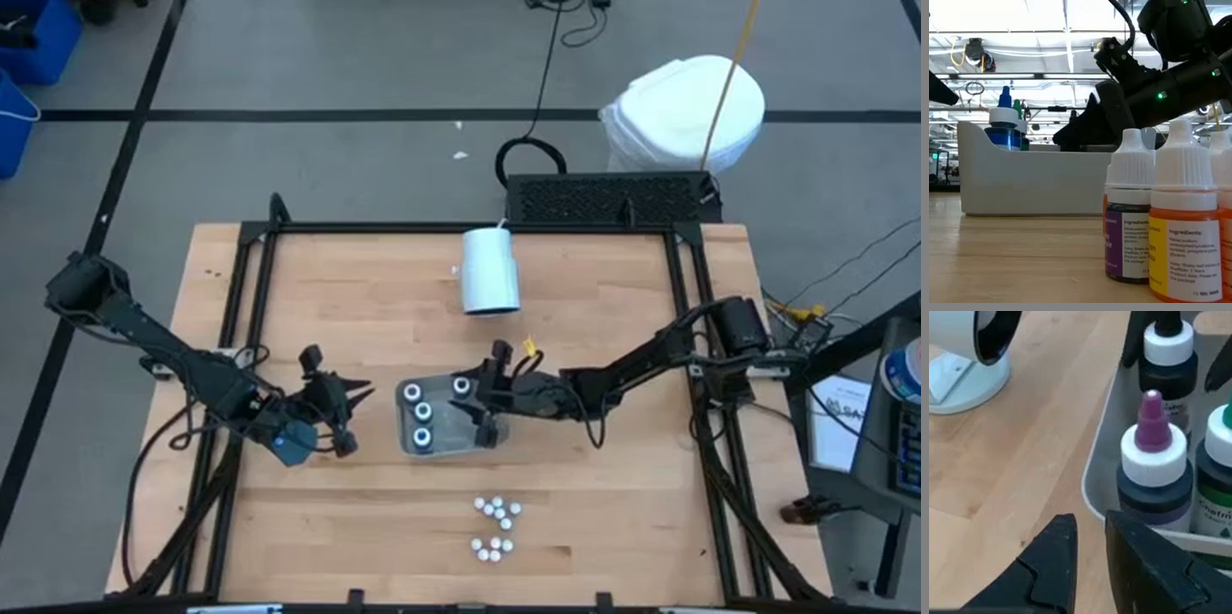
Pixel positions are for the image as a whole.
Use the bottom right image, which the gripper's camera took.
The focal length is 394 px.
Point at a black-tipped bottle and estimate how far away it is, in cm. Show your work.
Location: (1169, 346)
Edges: (1139, 361), (1197, 365)
Apparent size = √((1197 − 1139)² + (365 − 361)²) = 58 px
Actual size ≈ 3.3 cm
Distance = focal length × actual size / apparent size = 394 × 3.3 / 58 = 22.4 cm
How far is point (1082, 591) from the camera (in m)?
0.230
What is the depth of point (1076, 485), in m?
0.286
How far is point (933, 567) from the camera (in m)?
0.265
